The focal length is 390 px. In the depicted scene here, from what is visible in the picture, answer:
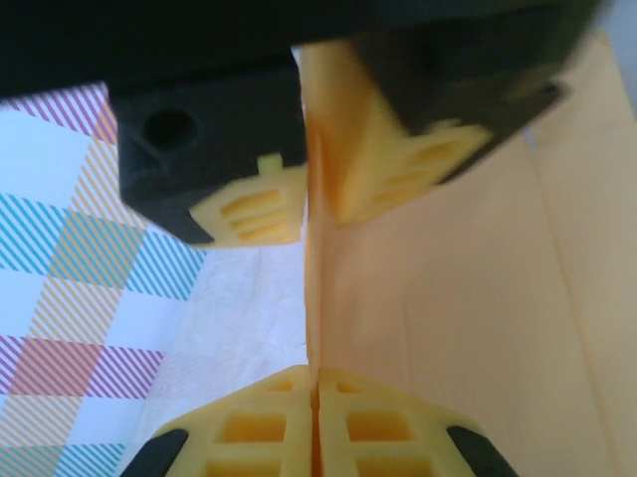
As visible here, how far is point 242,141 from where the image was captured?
0.149ft

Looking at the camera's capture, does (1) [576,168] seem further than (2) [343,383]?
Yes

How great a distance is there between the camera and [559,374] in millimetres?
137

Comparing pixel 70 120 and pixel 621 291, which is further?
pixel 70 120

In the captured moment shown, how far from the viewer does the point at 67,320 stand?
486 millimetres

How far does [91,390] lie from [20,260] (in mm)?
212

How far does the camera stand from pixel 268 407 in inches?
2.77

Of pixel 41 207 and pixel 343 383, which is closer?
pixel 343 383

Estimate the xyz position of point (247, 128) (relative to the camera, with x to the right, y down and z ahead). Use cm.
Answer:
(-0.7, -1.3, 4.4)

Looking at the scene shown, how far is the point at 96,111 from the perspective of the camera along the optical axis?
412 mm

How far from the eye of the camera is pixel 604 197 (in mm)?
147

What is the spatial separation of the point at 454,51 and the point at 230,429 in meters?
0.066

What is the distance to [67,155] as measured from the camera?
0.416 meters

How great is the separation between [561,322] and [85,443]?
0.660 meters

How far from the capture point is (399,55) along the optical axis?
0.156 ft

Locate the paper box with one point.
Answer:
(468, 299)

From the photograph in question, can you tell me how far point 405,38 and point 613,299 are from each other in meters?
0.142

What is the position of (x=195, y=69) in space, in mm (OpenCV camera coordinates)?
(-10, -14, 32)
